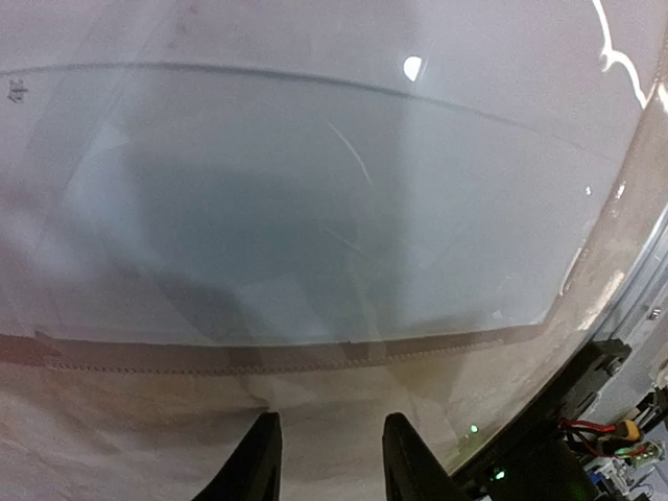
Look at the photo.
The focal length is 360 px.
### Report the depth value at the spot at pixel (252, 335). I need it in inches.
3.0 in.

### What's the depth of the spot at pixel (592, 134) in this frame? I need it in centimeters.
7.1 cm.

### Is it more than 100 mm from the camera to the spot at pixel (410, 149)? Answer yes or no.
No.

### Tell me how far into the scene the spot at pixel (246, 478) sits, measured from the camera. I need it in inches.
2.4 in.

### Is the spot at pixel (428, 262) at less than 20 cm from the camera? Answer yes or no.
Yes.

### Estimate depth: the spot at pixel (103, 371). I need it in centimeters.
7.0 cm.

